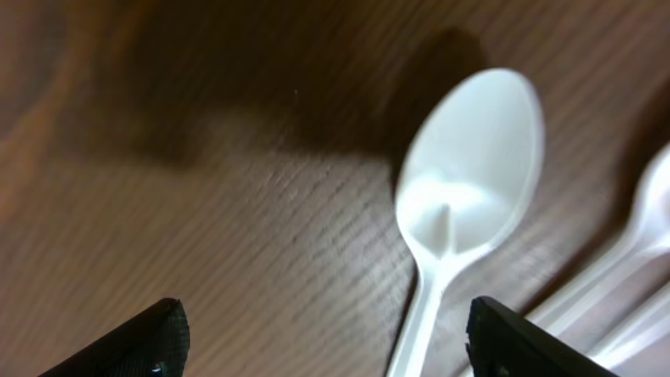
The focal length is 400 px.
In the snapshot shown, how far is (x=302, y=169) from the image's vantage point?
13.1cm

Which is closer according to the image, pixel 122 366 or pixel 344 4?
pixel 122 366

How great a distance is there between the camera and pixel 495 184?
12.7cm

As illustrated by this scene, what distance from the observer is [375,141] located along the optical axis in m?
0.13

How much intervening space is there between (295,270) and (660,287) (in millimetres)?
125

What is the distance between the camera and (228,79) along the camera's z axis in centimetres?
12.3

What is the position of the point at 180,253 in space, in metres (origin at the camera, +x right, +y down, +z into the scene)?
(-0.057, 0.024, 0.144)

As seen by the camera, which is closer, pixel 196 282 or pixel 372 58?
pixel 372 58

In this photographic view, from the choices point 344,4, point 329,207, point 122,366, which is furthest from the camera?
point 329,207

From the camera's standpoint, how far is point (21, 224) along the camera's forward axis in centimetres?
14.4

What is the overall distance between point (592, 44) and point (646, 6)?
0.01 meters

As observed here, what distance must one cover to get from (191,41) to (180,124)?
0.087ft

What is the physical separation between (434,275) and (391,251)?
17 mm

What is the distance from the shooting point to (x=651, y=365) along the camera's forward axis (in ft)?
0.48

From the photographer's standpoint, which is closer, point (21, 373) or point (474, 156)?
point (474, 156)

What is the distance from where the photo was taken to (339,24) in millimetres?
116

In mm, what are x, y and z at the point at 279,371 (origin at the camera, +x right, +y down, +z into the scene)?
(-23, 74, 159)

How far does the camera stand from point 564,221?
5.16 inches

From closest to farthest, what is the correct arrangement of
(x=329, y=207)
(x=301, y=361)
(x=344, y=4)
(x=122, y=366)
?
(x=122, y=366)
(x=344, y=4)
(x=329, y=207)
(x=301, y=361)

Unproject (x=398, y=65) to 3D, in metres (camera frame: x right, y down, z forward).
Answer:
(0.019, -0.037, 0.118)

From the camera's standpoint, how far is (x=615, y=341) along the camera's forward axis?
0.474 ft

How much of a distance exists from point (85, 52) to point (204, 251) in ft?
0.25
